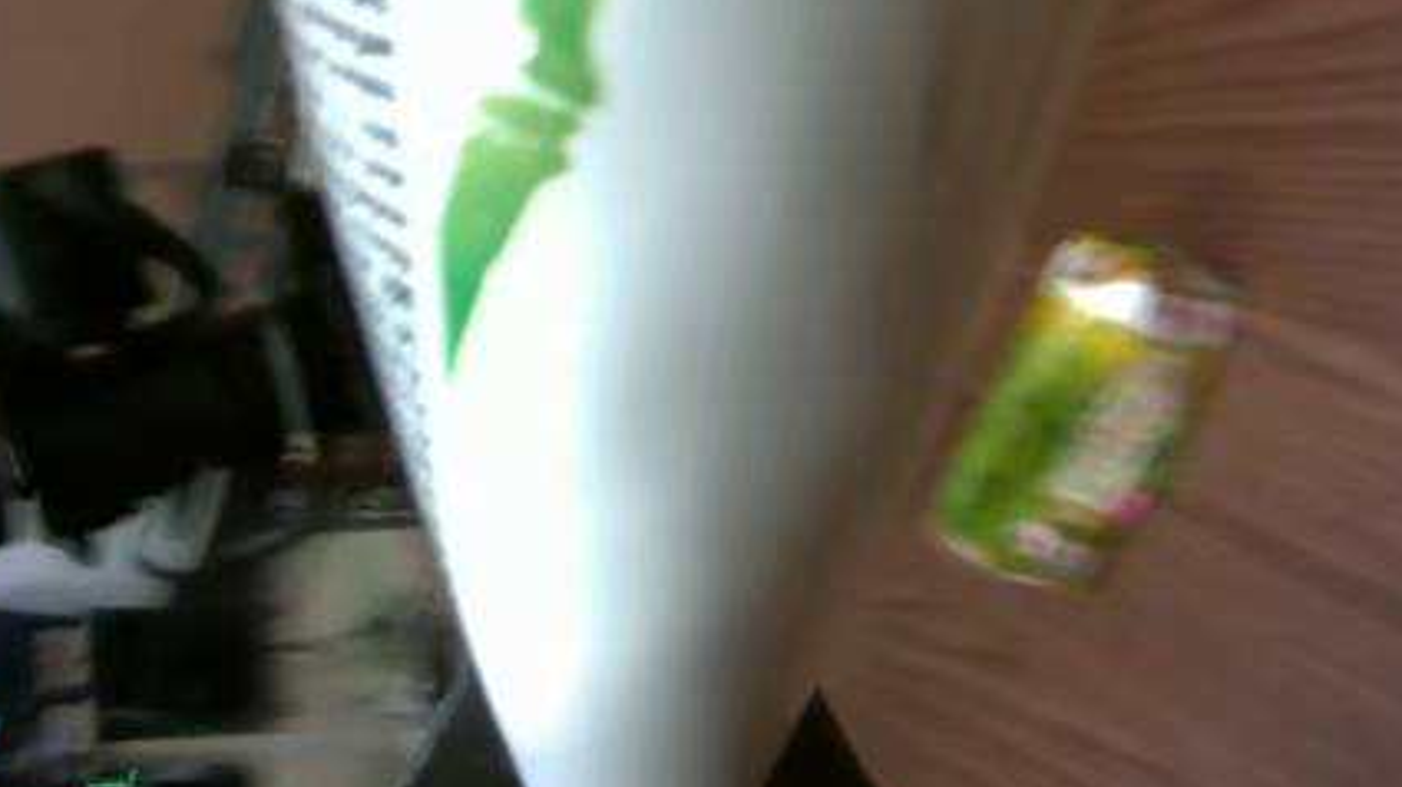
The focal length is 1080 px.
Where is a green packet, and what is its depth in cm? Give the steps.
Pixel: (1089, 408)
Endpoints: (1010, 574), (1165, 252)
Size in the image = √((1165 - 1010)² + (574 - 252)²) = 357 px
True size ≈ 13.3 cm
Distance = focal length × true size / size in the image = 1080 × 13.3 / 357 = 40.2 cm
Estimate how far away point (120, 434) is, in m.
0.363
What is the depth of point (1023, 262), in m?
0.480
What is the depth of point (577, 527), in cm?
6.7
